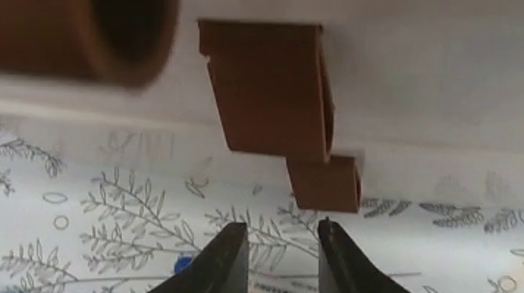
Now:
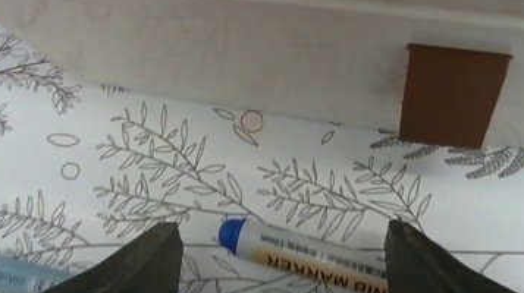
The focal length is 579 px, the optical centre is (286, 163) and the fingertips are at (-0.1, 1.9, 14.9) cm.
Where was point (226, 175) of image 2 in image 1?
[181, 221]
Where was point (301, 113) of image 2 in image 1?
[235, 172]
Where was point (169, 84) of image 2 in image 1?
[133, 160]
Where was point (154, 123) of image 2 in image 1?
[124, 182]
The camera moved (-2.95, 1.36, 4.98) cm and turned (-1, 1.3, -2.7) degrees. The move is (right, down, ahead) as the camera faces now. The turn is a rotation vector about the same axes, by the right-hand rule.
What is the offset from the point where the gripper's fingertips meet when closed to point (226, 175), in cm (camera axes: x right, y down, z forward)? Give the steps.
In image 1: (181, 221)
Lens distortion: small
Without the rotation = (181, 221) rotated by (1, -1.3, 2.7) degrees = (165, 206)
Parallax in x = 165 - 226 = -61 px
Pixels from centre = 165 - 286 = -121 px
Depth = (focal length · move right - pixels from centre · move ahead) / parallax = (579 · (-2.95) - (-121) · 4.98) / (-61) = (-1708.05 - (-602.58)) / (-61) = -1105.47 / (-61) = 18.1 cm
Right of the camera = (x - centre x) · depth / focal length = (226 - 286) · 18.1 / 579 = -1.9 cm
Down from the camera = (y - centre y) · depth / focal length = (175 - 163) · 18.1 / 579 = 0.4 cm
From the fingertips = (right, down, depth) - fingertips = (-1.9, 0.4, 18.1) - (-0.1, 1.9, 14.9) = (-1.8, -1.5, 3.2) cm
Would the fingertips close on that exact spot? no
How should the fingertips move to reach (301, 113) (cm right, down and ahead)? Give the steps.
In image 1: (235, 172)
Lens distortion: small
Without the rotation = (235, 172) rotated by (1, -1.3, 2.7) degrees = (222, 159)
Parallax in x = 222 - 301 = -79 px
Pixels from centre = 222 - 286 = -64 px
Depth = (focal length · move right - pixels from centre · move ahead) / parallax = (579 · (-2.95) - (-64) · 4.98) / (-79) = (-1708.05 - (-318.72)) / (-79) = -1389.33 / (-79) = 17.6 cm
Right of the camera = (x - centre x) · depth / focal length = (301 - 286) · 17.6 / 579 = 0.5 cm
Down from the camera = (y - centre y) · depth / focal length = (113 - 163) · 17.6 / 579 = -1.5 cm
From the fingertips = (right, down, depth) - fingertips = (0.5, -1.5, 17.6) - (-0.1, 1.9, 14.9) = (0.6, -3.4, 2.7) cm
Would the fingertips close on that exact spot? no
